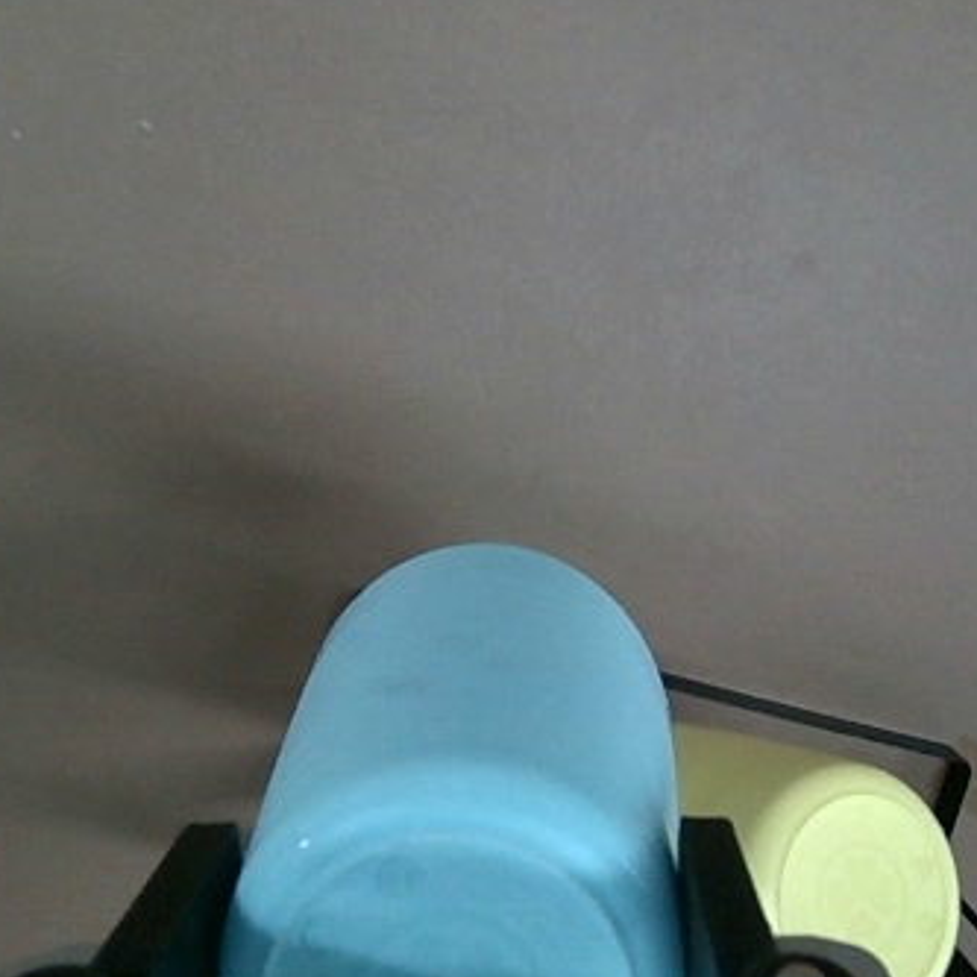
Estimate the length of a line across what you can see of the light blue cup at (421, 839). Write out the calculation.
Actual size ≈ 5.1 cm
Edges: (253, 839), (673, 839)
Apparent size = 673 − 253 = 420 px
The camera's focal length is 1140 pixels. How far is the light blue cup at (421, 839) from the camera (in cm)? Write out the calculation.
Depth = focal length × actual size / apparent size = 1140 × 5.1 / 420 = 13.8 cm
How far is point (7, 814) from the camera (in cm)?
38.6
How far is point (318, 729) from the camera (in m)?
0.154
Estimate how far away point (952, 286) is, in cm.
39.3
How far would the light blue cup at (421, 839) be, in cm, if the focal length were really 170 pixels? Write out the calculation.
Depth = focal length × actual size / apparent size = 170 × 5.1 / 420 = 2.1 cm
